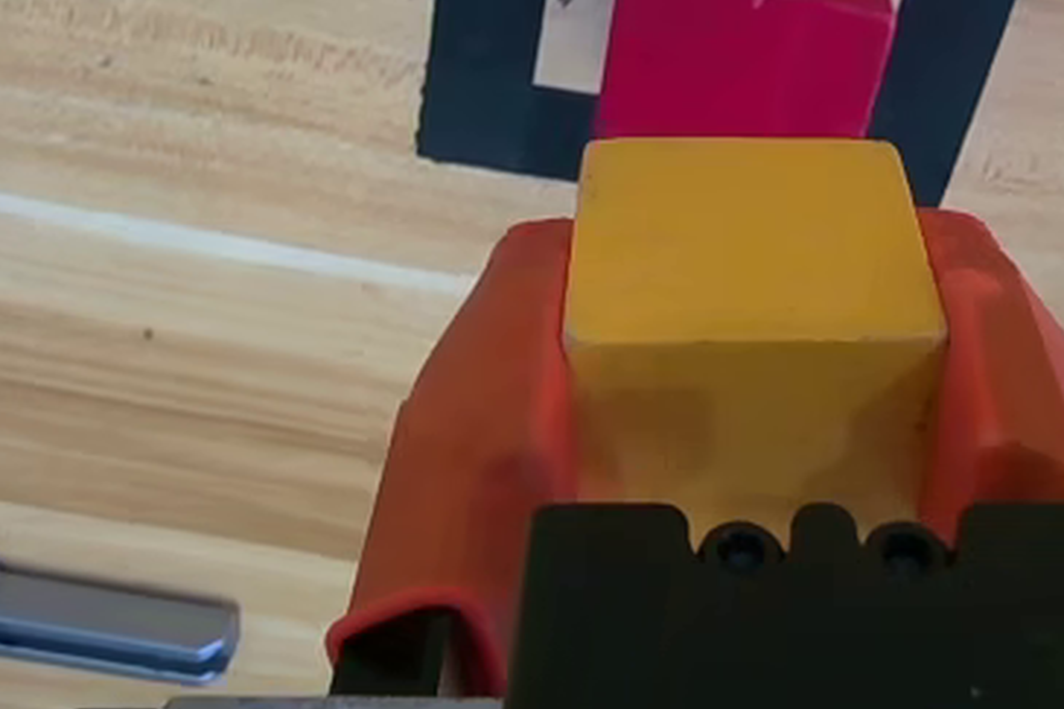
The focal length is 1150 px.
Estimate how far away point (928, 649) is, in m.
0.07
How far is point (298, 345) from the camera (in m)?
0.25
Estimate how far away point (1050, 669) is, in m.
0.07
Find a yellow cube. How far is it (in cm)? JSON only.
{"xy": [753, 249], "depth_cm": 12.5}
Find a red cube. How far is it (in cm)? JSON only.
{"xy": [744, 21], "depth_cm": 16.2}
